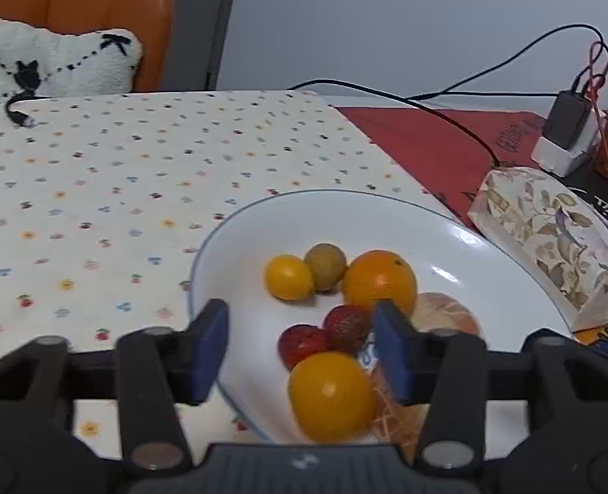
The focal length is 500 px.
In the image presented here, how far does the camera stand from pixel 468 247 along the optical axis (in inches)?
11.75

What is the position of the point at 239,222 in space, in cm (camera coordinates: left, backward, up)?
(3.4, -26.0, 1.3)

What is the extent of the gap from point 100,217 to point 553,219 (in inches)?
11.97

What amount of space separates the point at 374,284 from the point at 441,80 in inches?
32.88

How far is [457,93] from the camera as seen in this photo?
0.922 m

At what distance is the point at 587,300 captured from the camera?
0.940 ft

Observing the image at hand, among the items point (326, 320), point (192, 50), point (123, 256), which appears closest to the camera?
point (326, 320)

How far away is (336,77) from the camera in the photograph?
1234mm

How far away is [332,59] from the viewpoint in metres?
1.234

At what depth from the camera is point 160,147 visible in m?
0.372

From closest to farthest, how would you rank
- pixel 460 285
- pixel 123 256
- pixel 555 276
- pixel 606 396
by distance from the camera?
pixel 606 396, pixel 123 256, pixel 460 285, pixel 555 276

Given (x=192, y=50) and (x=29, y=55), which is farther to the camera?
(x=192, y=50)

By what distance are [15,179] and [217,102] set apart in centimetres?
22.6

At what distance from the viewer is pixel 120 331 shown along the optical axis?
0.750 ft

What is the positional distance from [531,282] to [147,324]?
218 millimetres

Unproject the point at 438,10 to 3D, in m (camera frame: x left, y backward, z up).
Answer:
(-0.282, -0.923, 0.487)

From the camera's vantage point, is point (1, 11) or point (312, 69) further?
point (312, 69)

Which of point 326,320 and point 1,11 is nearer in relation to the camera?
point 326,320

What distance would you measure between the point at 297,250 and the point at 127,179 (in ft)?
0.448

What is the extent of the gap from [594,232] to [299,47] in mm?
1189

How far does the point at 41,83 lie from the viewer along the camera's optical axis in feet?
2.079

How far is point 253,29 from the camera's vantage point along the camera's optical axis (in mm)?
1513

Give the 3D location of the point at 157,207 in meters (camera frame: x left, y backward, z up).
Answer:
(0.095, -0.310, 0.025)
